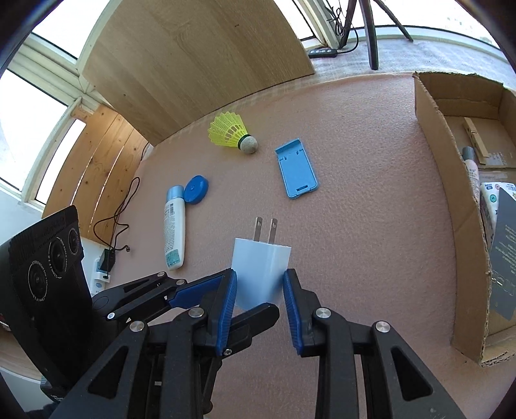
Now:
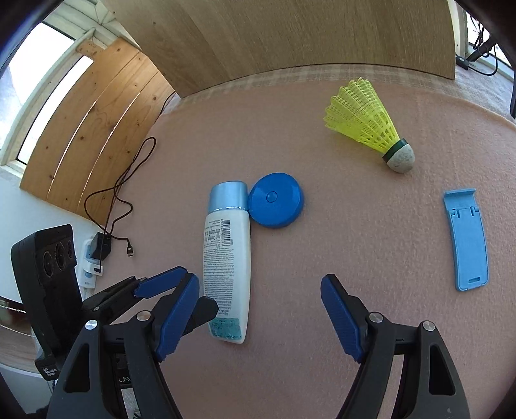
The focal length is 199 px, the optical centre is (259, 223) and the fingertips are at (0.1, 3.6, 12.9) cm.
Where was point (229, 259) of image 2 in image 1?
[172, 220]
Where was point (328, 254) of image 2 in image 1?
[218, 207]
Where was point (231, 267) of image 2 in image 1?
[173, 224]
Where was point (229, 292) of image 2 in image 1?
[173, 236]
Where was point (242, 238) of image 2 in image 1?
[179, 210]
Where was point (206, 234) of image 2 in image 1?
[164, 214]
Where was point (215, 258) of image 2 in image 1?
[167, 223]
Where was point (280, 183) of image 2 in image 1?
[196, 180]
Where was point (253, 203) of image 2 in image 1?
[185, 194]
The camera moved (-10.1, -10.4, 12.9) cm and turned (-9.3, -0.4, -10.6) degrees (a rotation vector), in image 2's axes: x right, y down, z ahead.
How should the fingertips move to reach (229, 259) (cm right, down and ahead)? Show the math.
Match in image 1: (172, 220)
Lens distortion: small
Without the rotation = (172, 220) rotated by (9.3, 0.4, 10.6) degrees = (177, 171)
Shift in y = 171 - 259 = -88 px
Pixels from centre = 171 - 223 = -52 px
Depth = (focal length * move down - pixels from centre * move ahead) / shift = (199 * (-10.4) - (-52) * 12.9) / (-88) = (-2069.6 - (-670.8)) / (-88) = -1398.8 / (-88) = 15.9 cm
Right of the camera = (x - centre x) * depth / focal length = (229 - 259) * 15.9 / 199 = -2.4 cm
Down from the camera = (y - centre y) * depth / focal length = (259 - 223) * 15.9 / 199 = 2.9 cm
From the fingertips = (right, down, depth) - fingertips = (-2.4, 2.9, 15.9) - (0.1, 3.6, 12.9) = (-2.5, -0.7, 3.0) cm
Between the fingers? no
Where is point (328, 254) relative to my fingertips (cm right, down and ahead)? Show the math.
Match in image 1: (218, 207)
Lens distortion: small
Without the rotation = (218, 207) rotated by (9.3, 0.4, 10.6) degrees = (225, 167)
Shift in x = 225 - 328 = -103 px
Pixels from centre = 225 - 259 = -34 px
Depth = (focal length * move right - pixels from centre * move ahead) / shift = (199 * (-10.1) - (-34) * 12.9) / (-103) = (-2009.9 - (-438.6)) / (-103) = -1571.3 / (-103) = 15.3 cm
Right of the camera: about 5.5 cm
Down from the camera: about 2.5 cm
From the fingertips = (right, down, depth) - fingertips = (5.5, 2.5, 15.3) - (0.1, 3.6, 12.9) = (5.4, -1.1, 2.4) cm
Between the fingers? no
